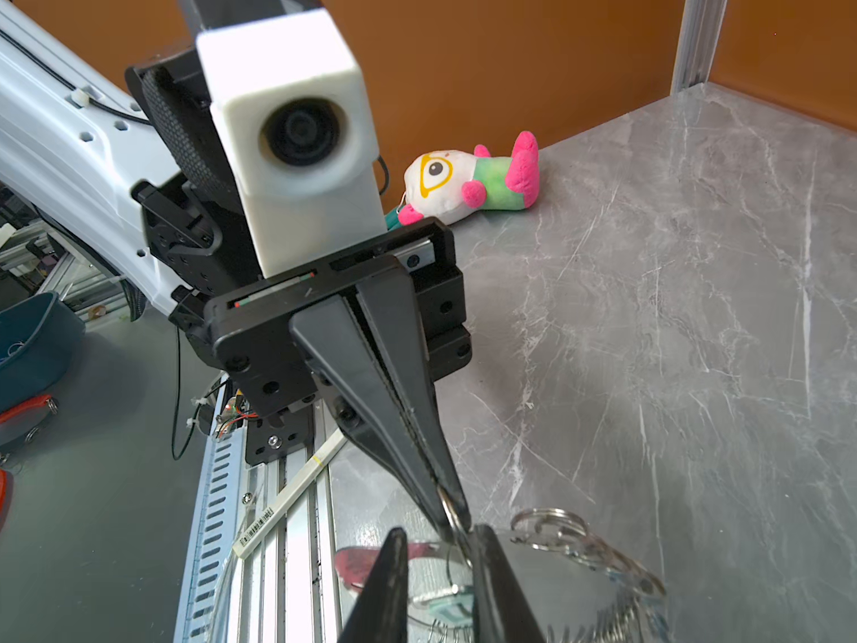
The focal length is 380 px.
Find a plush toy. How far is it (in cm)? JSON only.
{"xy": [458, 181], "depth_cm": 49.5}
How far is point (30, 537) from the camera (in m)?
0.393
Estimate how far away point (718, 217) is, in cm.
43.6
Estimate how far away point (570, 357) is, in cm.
36.9
